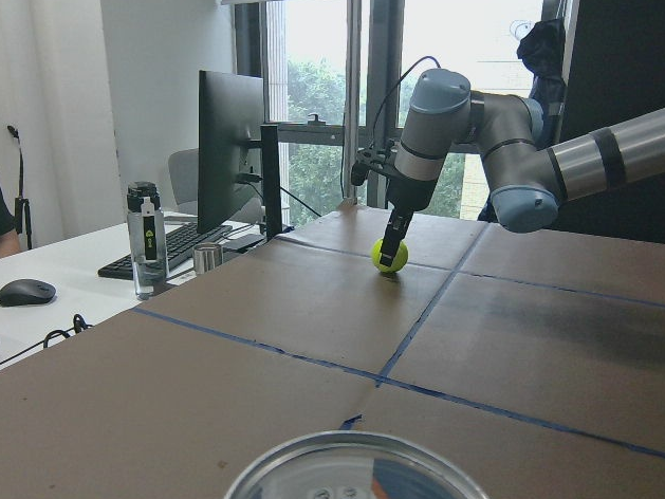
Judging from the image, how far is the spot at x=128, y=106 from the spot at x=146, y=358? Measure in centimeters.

190.2 centimeters

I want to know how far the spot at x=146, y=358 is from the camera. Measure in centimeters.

60.7 centimeters

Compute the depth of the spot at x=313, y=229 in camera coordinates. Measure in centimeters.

117.9 centimeters

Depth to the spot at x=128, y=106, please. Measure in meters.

2.203 meters

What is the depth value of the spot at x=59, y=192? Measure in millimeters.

2373 millimeters

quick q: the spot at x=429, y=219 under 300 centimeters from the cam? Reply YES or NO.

YES

